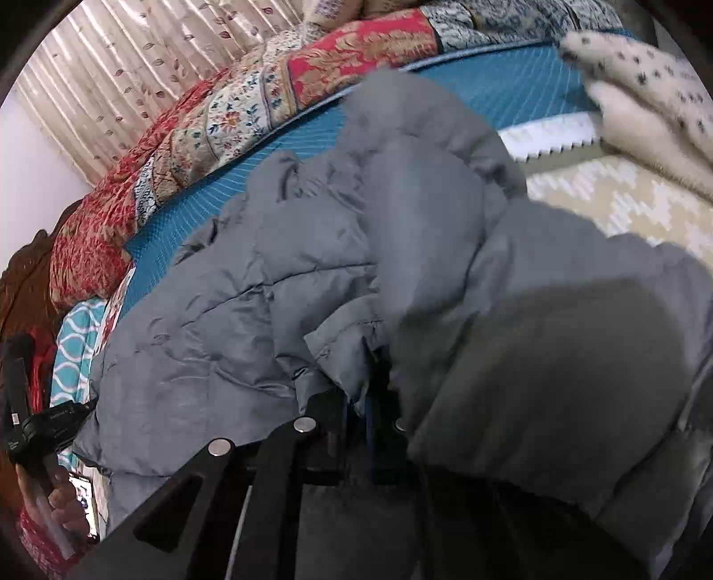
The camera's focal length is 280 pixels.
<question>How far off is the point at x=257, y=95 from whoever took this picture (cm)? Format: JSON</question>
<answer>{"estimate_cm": 31.7}</answer>
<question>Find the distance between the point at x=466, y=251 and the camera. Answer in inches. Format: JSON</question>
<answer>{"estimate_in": 2.8}</answer>
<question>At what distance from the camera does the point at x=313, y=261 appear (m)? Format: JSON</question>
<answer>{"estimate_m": 0.117}</answer>
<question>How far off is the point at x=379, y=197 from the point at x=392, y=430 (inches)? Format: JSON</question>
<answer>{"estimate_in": 2.9}</answer>
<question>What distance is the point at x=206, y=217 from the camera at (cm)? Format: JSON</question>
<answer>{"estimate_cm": 33.1}</answer>
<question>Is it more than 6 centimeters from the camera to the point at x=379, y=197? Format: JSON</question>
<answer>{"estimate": true}</answer>
